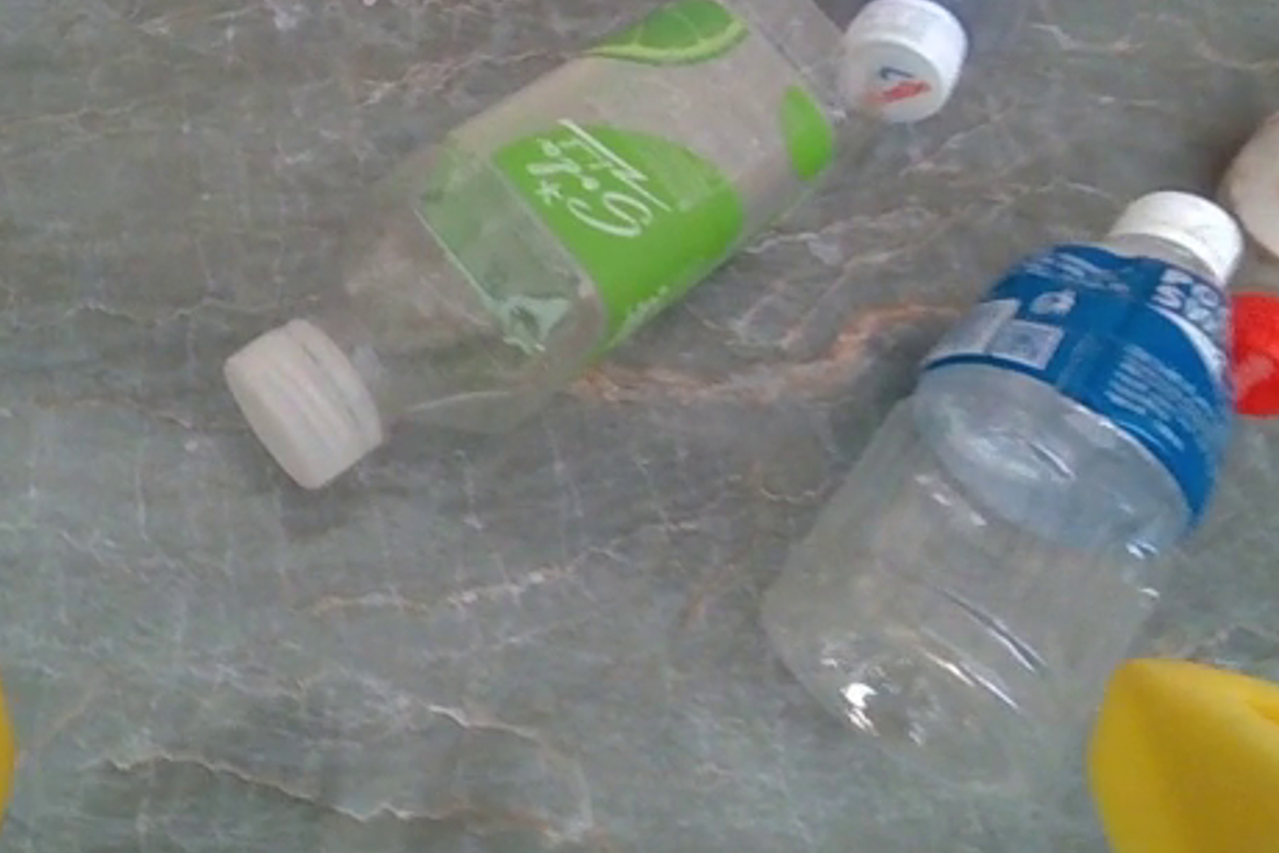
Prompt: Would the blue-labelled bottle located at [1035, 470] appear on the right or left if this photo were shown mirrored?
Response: Left

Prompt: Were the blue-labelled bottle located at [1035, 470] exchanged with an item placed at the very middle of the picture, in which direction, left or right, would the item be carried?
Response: Right

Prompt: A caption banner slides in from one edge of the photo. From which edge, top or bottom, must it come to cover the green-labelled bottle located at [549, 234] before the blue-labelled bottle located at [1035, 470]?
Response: Top

